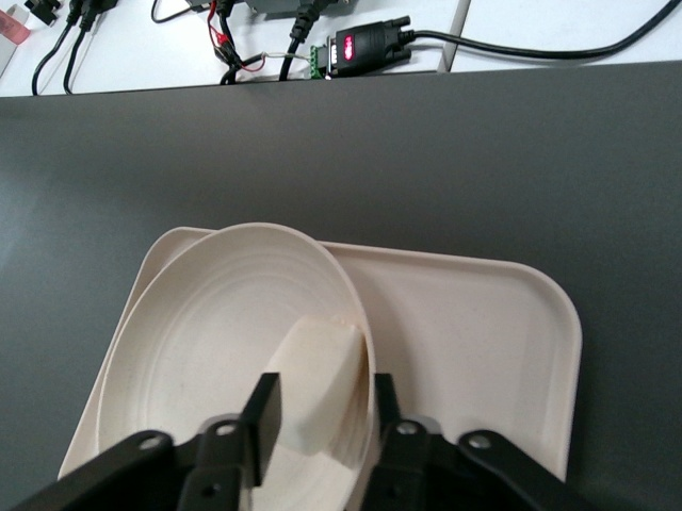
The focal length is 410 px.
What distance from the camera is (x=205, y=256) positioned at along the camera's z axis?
26.4cm

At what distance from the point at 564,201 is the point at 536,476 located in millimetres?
158

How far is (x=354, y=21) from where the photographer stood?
354 millimetres

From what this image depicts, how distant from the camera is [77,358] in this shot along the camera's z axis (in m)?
0.34

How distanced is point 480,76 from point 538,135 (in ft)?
0.20

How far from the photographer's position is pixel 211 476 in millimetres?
92

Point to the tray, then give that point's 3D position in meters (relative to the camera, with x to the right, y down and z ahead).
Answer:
(480, 341), at (0.068, 0.042, 0.204)

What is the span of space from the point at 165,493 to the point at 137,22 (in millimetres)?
606

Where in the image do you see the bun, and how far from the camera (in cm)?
(314, 373), 18.9 cm

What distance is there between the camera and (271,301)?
25.5 centimetres

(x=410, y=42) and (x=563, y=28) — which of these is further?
(x=410, y=42)

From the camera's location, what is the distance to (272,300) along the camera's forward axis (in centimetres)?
25.5

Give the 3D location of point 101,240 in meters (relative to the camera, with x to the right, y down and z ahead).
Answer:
(-0.225, -0.016, 0.381)

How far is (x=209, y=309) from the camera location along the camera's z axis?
0.27 m

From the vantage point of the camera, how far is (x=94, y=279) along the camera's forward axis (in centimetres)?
36.6

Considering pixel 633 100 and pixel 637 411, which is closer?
pixel 637 411

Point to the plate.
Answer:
[204, 341]

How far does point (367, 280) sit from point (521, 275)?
8.5 centimetres

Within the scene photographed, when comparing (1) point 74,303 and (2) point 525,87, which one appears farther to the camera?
(1) point 74,303

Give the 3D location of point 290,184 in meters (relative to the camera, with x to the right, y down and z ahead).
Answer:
(-0.039, -0.053, 0.302)
